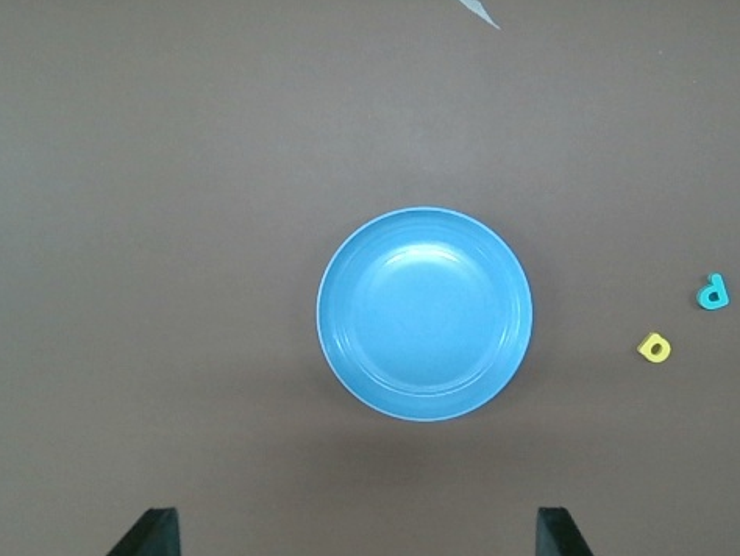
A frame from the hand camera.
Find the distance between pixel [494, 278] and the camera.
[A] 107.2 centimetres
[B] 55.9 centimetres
B

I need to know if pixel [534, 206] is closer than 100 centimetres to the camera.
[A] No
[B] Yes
B

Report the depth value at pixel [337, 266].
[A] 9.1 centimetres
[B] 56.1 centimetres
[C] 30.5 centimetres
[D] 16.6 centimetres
B

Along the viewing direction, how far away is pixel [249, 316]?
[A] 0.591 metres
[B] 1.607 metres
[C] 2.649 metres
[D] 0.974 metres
A

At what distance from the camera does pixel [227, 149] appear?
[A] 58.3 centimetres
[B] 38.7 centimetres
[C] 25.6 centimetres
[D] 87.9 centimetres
A

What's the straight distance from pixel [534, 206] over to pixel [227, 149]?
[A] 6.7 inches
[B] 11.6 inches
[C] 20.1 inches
B

